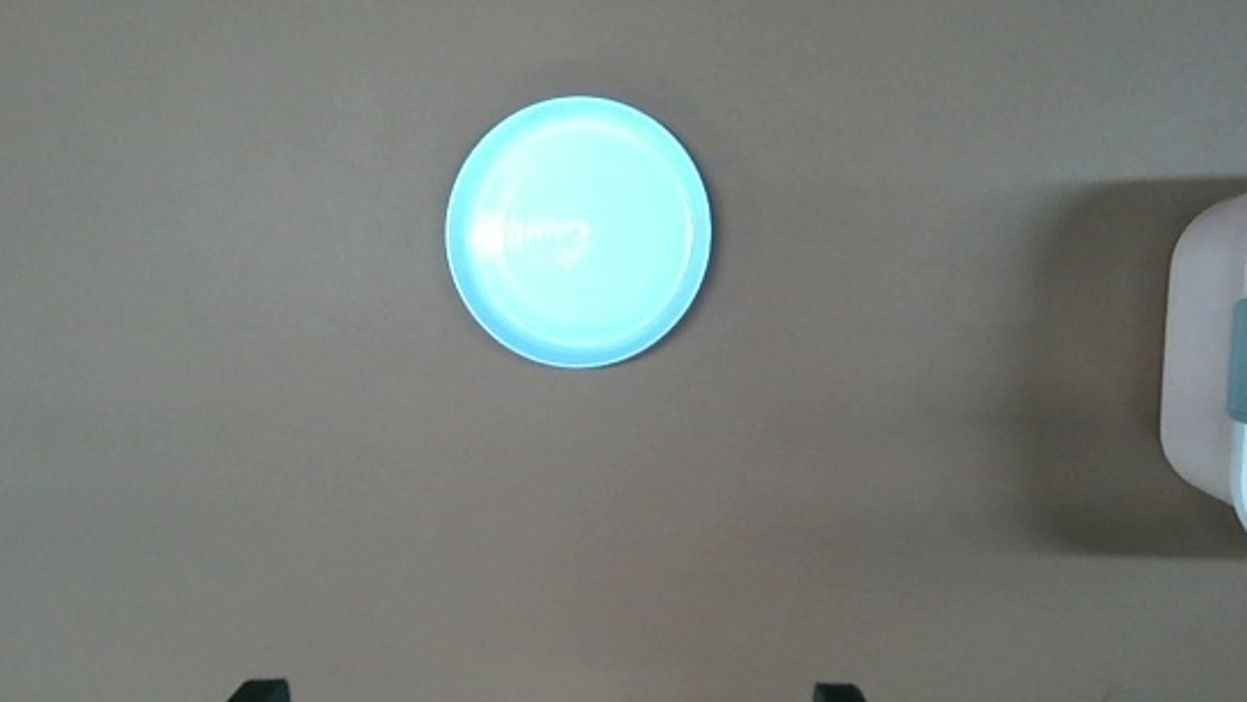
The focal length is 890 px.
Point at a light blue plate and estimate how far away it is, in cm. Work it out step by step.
Position in the image: (577, 208)
Opposite edges: (579, 99), (579, 365)
Size in pixels = 365 - 99 = 266 px
Actual size ≈ 18.4 cm
Distance = focal length × actual size / size in pixels = 890 × 18.4 / 266 = 61.6 cm
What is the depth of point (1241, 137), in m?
0.58
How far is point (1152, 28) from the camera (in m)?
0.58
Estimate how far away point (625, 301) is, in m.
0.63
